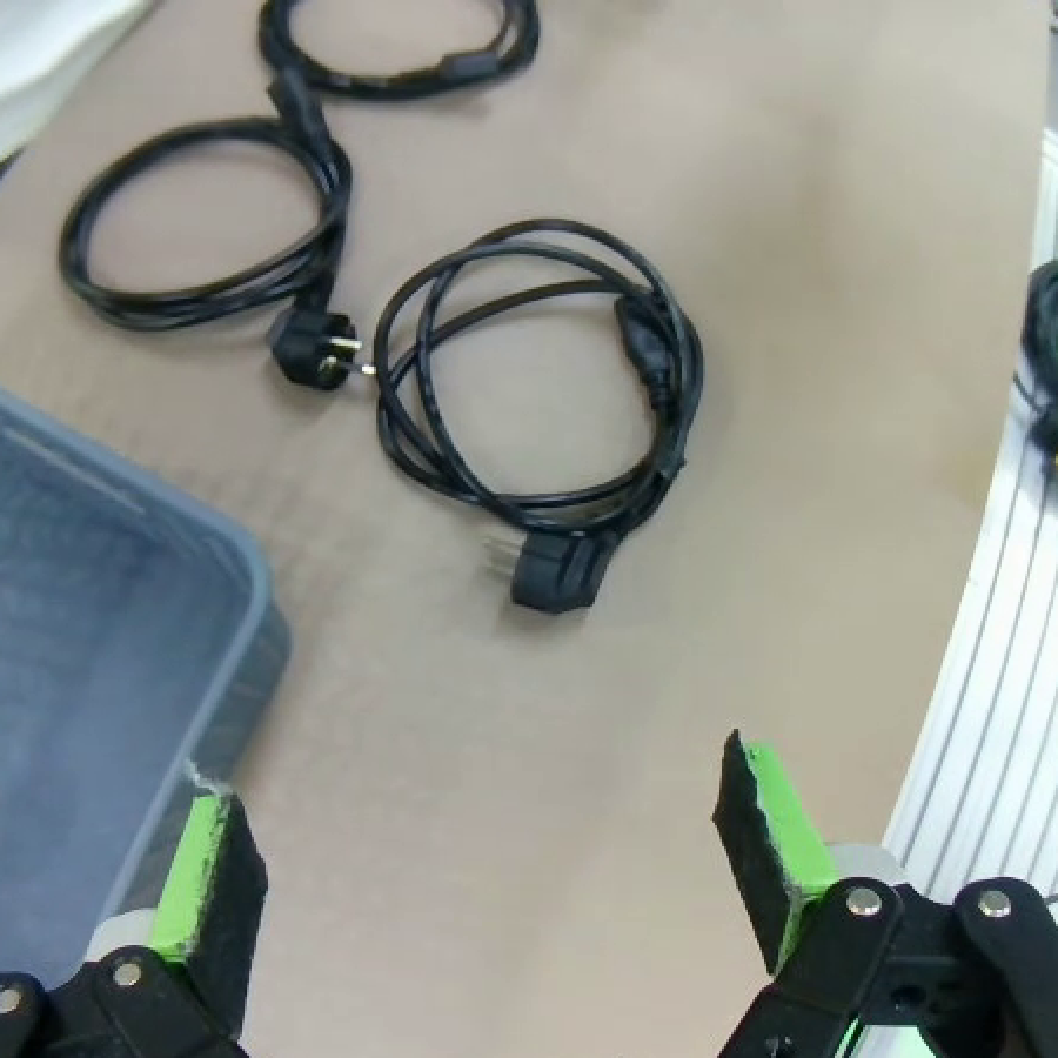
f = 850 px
If the camera pans steadily, which direction, right or left, makes the plug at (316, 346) drop out of view soonest?
right

Pulling the plug to centre it in the picture: is the trailing edge its left or right side?
left

